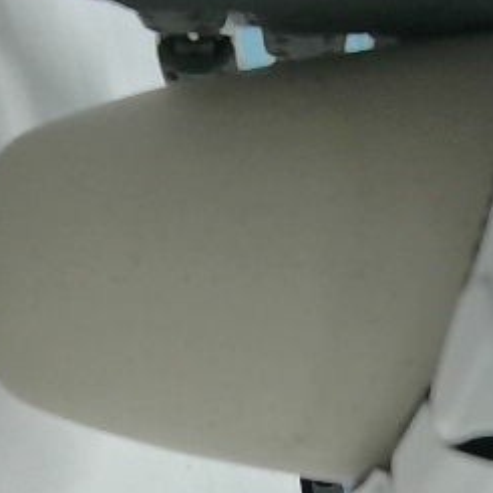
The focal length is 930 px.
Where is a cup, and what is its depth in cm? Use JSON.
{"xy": [242, 272], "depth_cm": 11.6}
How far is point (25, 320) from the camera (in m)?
0.135
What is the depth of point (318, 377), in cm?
11.3
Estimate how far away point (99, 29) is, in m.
0.290
